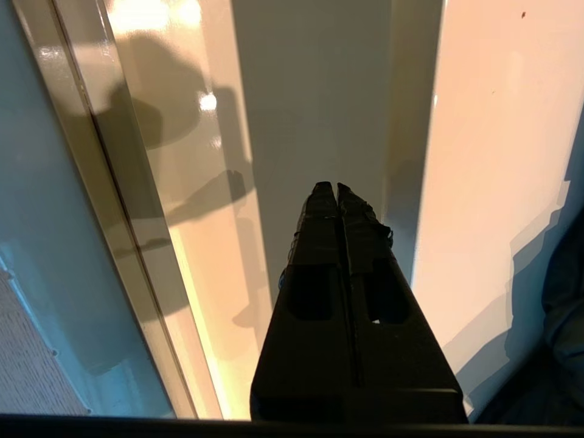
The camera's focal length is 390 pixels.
Input: how far is it pixel <528, 255> to pixel <580, 94>
A: 5.8 centimetres
B: 3.7 centimetres
Output: A
Input: Estimate the camera's range to pixel <455, 280>.
A: 6.7 centimetres
B: 13.1 centimetres
Output: B
Input: which is deeper pixel <19, 384> or pixel <427, 283>
A: pixel <427, 283>
B: pixel <19, 384>
Output: B
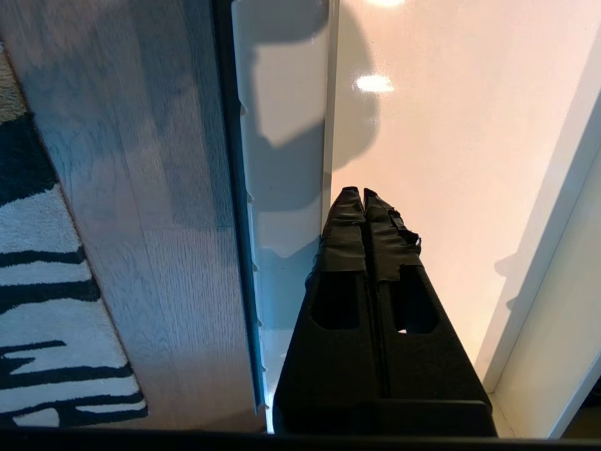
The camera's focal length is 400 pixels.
Input: how far is it pixel <539, 413> to pixel <133, 198>
A: 28.4 centimetres
B: 15.9 centimetres
C: 50.8 centimetres
Output: C
Input: Estimate the camera's range to pixel <133, 198>.
A: 29.4 centimetres
B: 54.7 centimetres
Output: B
Input: which is deeper pixel <35, 211> or pixel <512, 162>
A: pixel <35, 211>
B: pixel <512, 162>
Output: A
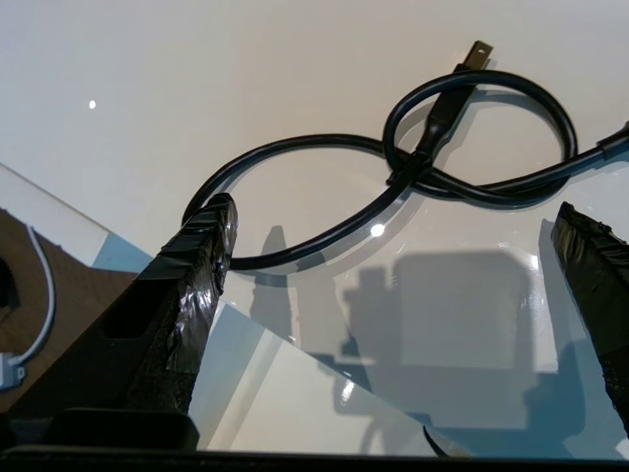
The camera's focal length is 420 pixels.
Input: how far is it pixel <330, 410> to pixel <166, 35>
A: 23.2 centimetres
B: 12.4 centimetres
Output: A
Input: Estimate the camera's range to pixel <331, 282>.
A: 16.0 centimetres
B: 8.2 centimetres
Output: A
Input: which is deeper pixel <166, 35> or pixel <330, 410>
A: pixel <330, 410>
B: pixel <166, 35>
Output: A
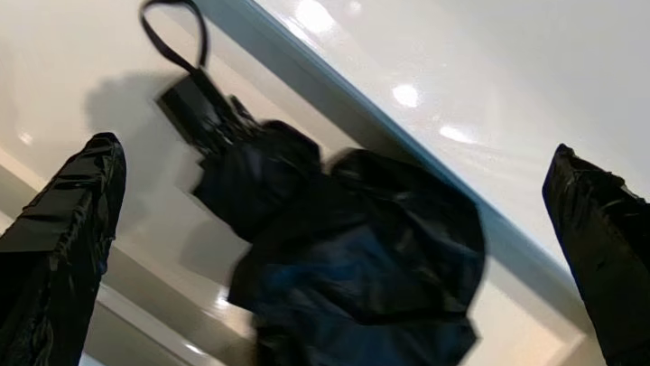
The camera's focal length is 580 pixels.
Input: how far is it pixel <321, 103> to pixel <387, 15>
A: 20.1 centimetres
B: 12.2 centimetres
Output: B
Input: Estimate the camera's range to pixel <321, 103>.
A: 11.4 centimetres
B: 73.2 centimetres
C: 39.3 centimetres
D: 21.1 centimetres
Output: C
Input: which is deeper pixel <289, 303> or pixel <142, 197>
A: pixel <142, 197>
B: pixel <289, 303>
Output: A
